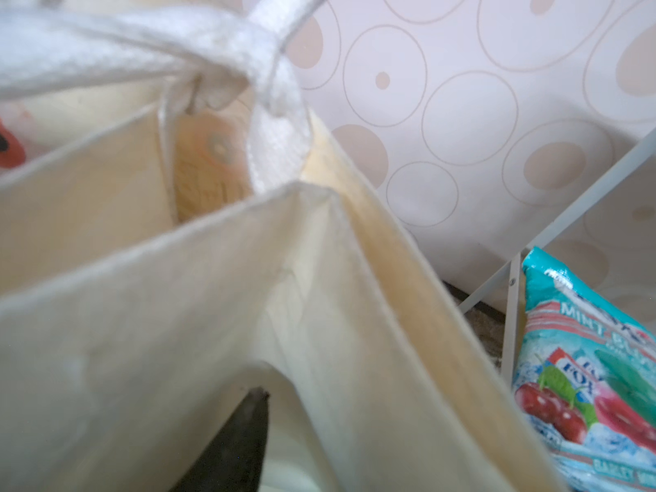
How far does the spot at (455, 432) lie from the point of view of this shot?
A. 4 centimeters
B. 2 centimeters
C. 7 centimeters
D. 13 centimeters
C. 7 centimeters
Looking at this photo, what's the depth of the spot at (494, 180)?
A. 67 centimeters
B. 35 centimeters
B. 35 centimeters
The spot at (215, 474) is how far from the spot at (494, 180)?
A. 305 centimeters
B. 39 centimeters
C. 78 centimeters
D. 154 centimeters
B. 39 centimeters
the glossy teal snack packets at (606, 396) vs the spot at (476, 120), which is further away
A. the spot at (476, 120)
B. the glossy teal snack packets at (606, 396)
A. the spot at (476, 120)
